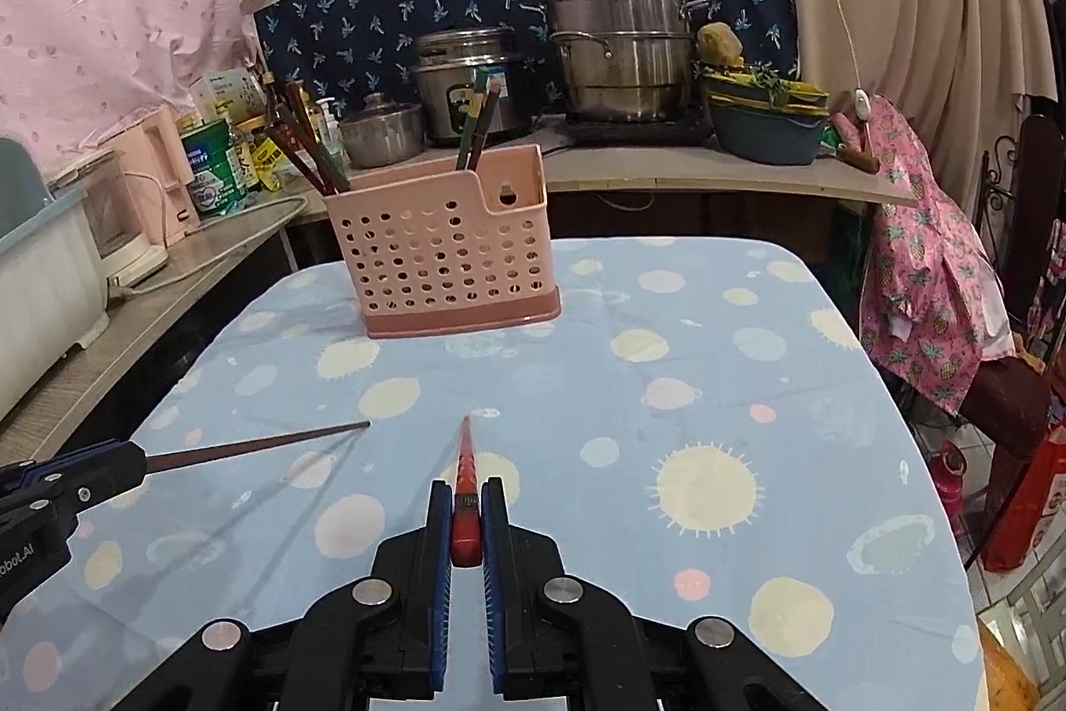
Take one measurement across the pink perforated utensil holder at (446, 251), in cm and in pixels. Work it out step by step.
Real size ≈ 16.0 cm
Opposite edges: (430, 160), (457, 331)
Size in pixels = √((457 - 430)² + (331 - 160)²) = 173 px
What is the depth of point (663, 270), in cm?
46.4
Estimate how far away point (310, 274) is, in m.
0.64
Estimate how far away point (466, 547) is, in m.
0.11
